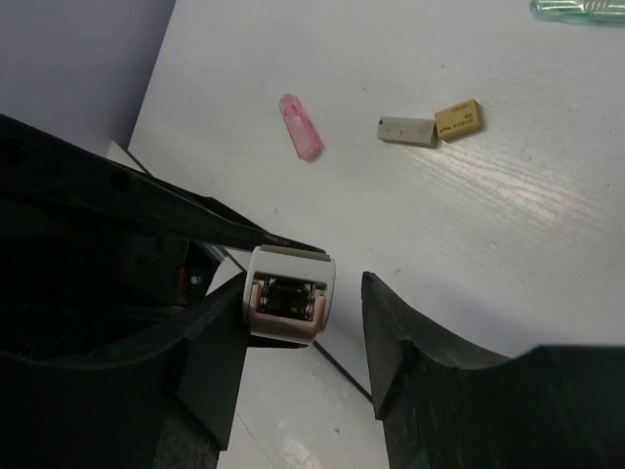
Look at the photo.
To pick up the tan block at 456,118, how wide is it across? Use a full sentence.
The width across the tan block at 456,118 works out to 3.4 cm.
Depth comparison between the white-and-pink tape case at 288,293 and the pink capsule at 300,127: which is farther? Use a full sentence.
Of the pair the white-and-pink tape case at 288,293 and the pink capsule at 300,127, the one farther out is the pink capsule.
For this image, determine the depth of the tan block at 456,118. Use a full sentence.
The range from the camera to the tan block at 456,118 is 30.1 cm.
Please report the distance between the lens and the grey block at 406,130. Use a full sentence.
Measured from the camera, the grey block at 406,130 is 32.9 cm away.
